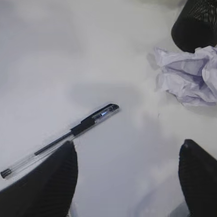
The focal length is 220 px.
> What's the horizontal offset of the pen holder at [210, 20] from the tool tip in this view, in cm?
11.9 centimeters to the right.
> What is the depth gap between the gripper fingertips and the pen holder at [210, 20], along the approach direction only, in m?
0.223 meters.
